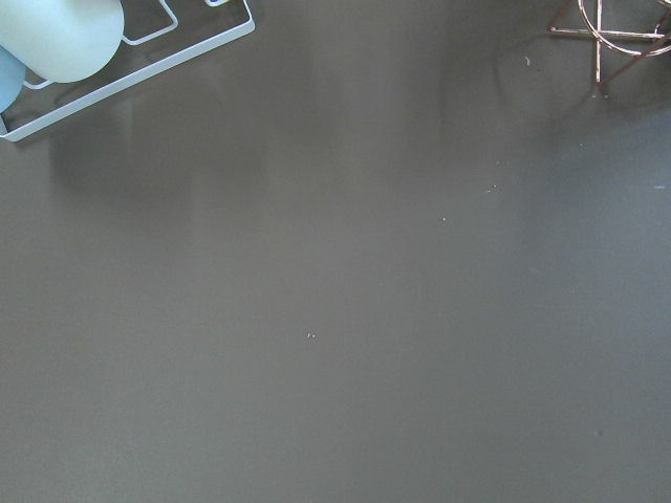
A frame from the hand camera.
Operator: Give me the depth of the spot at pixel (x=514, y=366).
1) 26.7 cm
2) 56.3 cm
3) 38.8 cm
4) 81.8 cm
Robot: 3
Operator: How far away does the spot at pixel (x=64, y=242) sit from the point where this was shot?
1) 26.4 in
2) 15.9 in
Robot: 2
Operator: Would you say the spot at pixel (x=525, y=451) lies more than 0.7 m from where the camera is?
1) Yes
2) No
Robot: 2
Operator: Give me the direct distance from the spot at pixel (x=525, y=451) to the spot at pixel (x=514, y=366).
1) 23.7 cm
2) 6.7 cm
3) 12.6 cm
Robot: 2
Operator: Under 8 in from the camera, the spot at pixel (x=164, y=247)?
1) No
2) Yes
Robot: 1
